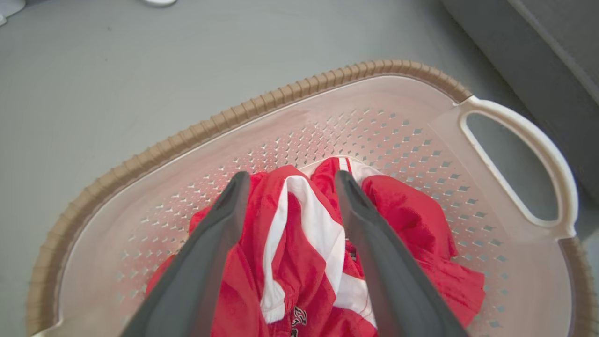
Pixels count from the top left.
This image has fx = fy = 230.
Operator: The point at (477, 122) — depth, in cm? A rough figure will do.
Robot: About 36 cm from the camera.
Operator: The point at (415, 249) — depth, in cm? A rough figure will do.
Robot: About 19 cm from the camera.
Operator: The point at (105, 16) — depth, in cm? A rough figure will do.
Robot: About 35 cm from the camera.
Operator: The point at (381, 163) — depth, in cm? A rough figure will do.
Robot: About 27 cm from the camera.
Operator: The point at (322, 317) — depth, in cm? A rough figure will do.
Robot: About 18 cm from the camera.
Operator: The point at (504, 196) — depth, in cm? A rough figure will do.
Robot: About 17 cm from the camera.
